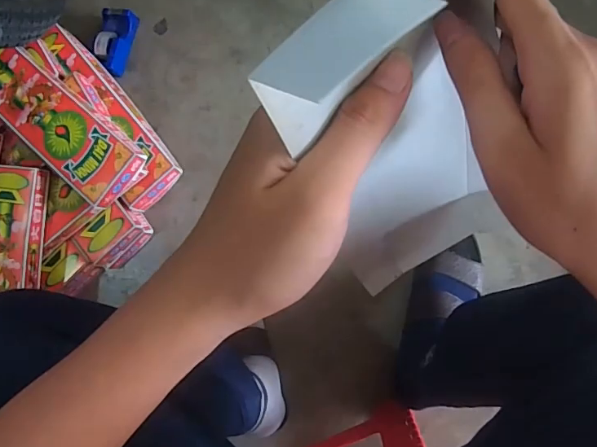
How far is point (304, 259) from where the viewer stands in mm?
181

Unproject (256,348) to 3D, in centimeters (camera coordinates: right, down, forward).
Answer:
(-5.7, 16.6, 65.8)

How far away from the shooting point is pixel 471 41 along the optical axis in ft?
0.610

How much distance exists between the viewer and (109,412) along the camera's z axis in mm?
200

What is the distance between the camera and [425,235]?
0.393 meters

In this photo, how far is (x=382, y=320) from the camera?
0.747 m

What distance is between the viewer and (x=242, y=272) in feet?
0.608

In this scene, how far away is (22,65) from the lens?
55.7 cm

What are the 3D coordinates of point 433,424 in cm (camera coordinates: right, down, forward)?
(21.3, 31.5, 72.9)

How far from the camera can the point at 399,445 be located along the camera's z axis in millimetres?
583

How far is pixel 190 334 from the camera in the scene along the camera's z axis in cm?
19.7
